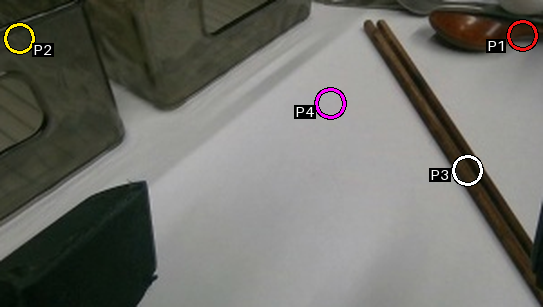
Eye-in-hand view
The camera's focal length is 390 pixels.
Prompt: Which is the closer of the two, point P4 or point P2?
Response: point P2

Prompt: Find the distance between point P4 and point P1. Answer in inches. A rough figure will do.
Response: 7 inches

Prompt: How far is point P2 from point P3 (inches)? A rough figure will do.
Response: 8 inches

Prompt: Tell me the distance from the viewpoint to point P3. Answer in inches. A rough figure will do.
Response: 8 inches

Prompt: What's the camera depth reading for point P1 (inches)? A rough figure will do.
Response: 11 inches

